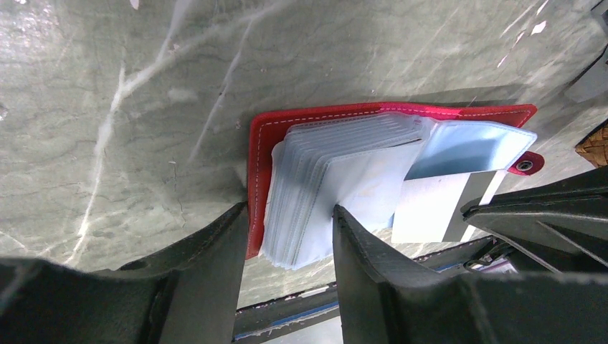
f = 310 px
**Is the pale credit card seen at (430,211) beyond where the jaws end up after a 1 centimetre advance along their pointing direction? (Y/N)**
Y

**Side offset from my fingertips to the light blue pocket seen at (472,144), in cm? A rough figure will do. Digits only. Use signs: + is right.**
9

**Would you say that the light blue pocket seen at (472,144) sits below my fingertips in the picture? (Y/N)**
N

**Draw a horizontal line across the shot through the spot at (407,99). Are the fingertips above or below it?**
below

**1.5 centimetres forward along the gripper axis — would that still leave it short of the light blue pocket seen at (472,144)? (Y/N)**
Y

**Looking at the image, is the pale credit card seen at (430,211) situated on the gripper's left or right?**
right

